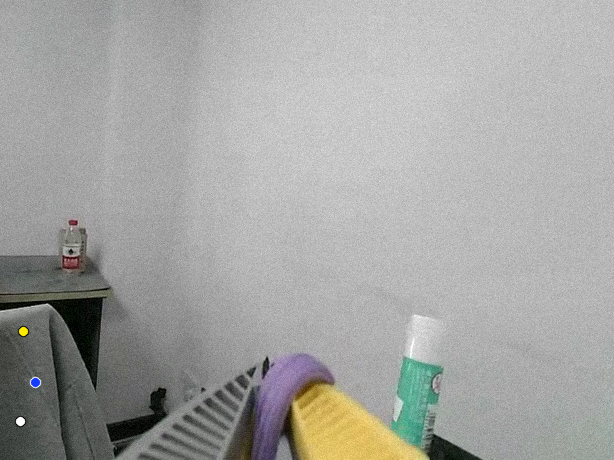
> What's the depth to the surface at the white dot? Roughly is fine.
~577 millimeters
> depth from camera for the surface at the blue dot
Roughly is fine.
~592 millimeters
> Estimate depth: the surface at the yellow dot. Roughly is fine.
~578 millimeters
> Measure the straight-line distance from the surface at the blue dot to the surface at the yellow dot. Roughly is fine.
~75 millimeters
